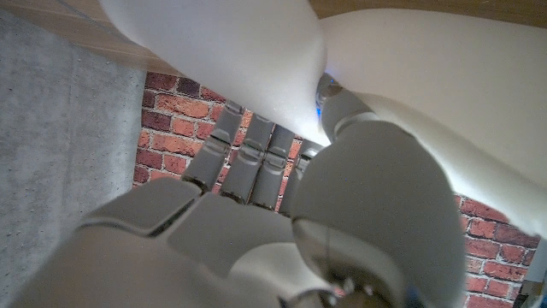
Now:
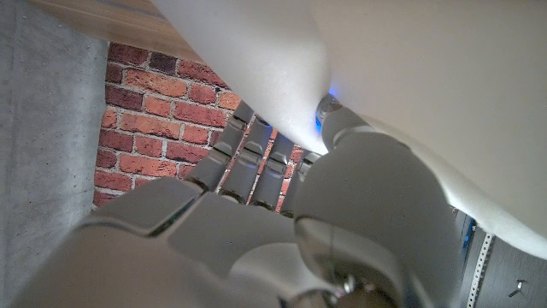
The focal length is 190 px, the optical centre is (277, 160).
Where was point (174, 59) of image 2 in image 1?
[197, 83]
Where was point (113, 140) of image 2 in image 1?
[146, 158]
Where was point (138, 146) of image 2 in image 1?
[166, 164]
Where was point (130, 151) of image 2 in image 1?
[159, 168]
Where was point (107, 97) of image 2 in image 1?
[142, 120]
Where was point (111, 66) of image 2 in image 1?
[146, 92]
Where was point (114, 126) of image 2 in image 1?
[147, 145]
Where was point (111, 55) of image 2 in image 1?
[147, 82]
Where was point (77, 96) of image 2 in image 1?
[120, 119]
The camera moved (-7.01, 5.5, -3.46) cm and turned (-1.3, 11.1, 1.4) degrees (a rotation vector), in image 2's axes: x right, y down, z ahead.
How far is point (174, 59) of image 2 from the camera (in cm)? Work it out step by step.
Match in image 1: (197, 83)
Lens distortion: small, but non-square pixels can throw off triangulation
Estimated depth ~ 66.7 cm
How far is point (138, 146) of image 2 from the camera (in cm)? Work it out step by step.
Match in image 1: (166, 164)
Lens distortion: small
With the camera's turn undone = (166, 164) rotated by (1.3, -11.1, -1.4) degrees = (110, 164)
Parallax in x = 110 - 138 = -28 px
Pixels from centre = 110 - 277 = -167 px
Depth = (focal length * move right - pixels from centre * move ahead) / parallax = (190 * (-7.01) - (-167) * (-3.46)) / (-28) = (-1331.9 - 577.82) / (-28) = -1909.72 / (-28) = 68.2 cm
